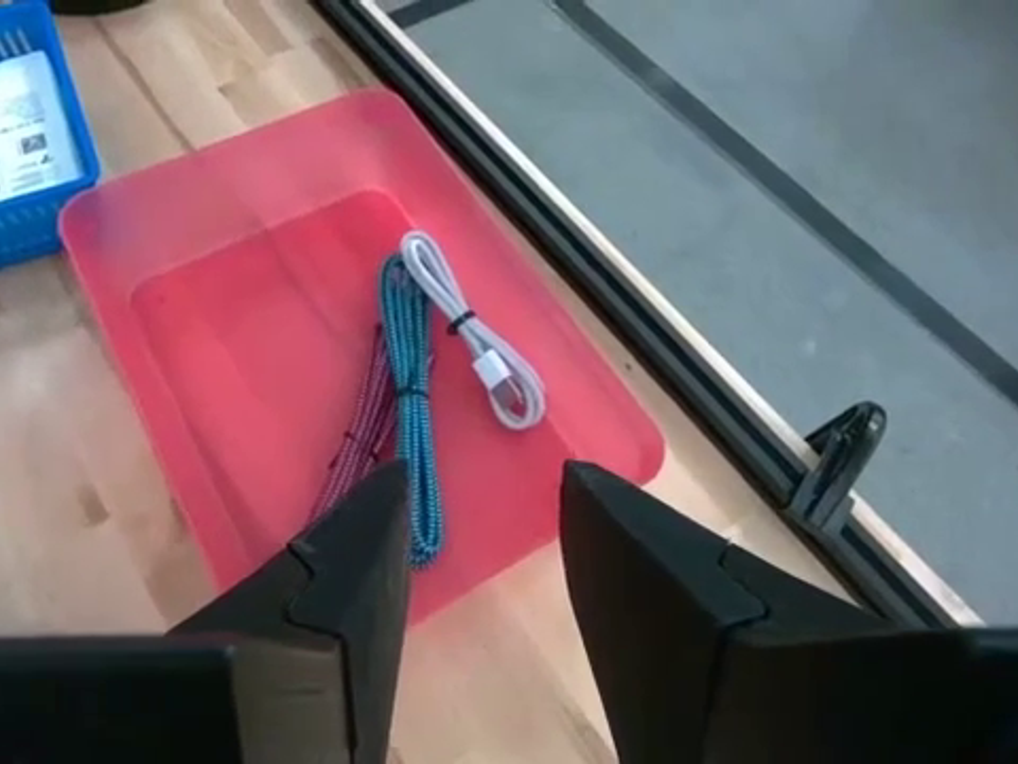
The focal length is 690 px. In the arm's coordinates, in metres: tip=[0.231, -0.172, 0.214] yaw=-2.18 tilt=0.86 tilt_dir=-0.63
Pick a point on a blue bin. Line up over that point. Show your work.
Blue bin: pixel (1, 234)
Spot straight below the gripper: (447, 665)
Offset right in the image ≈ -0.234 m
Offset up in the image ≈ 0.203 m
Image right, in the arm's axes = (cos(yaw), sin(yaw)) = (cos(-2.18), sin(-2.18)) = (-0.572, -0.820)
Image up, in the arm's axes = (-sin(yaw), cos(yaw)) = (0.820, -0.572)
Move = offset right · image right + offset up · image up = -0.234 · (-0.572, -0.820) + 0.203 · (0.820, -0.572) = (0.300, 0.076) m
Goal = tip + move = (0.231, -0.172) + (0.300, 0.076) = (0.531, -0.096) m
Length of the move = √(0.300² + 0.076²) = 0.309 m
Lined up before the move (within 0.02 m)? 0.309 ≥ 0.02, so no
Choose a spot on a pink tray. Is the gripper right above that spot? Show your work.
Pink tray: pixel (232, 245)
Spot straight below the gripper: (447, 665)
Offset right in the image ≈ -0.124 m
Offset up in the image ≈ 0.225 m
Image right, in the arm's axes = (cos(yaw), sin(yaw)) = (cos(-2.18), sin(-2.18)) = (-0.572, -0.820)
Image up, in the arm's axes = (-sin(yaw), cos(yaw)) = (0.820, -0.572)
Move = offset right · image right + offset up · image up = -0.124 · (-0.572, -0.820) + 0.225 · (0.820, -0.572) = (0.255, -0.027) m
Goal = tip + move = (0.231, -0.172) + (0.255, -0.027) = (0.486, -0.199) m
Length of the move = √(0.255² + (-0.027)²) = 0.256 m
Lined up (within 0.02 m)? 0.256 ≥ 0.02, so no
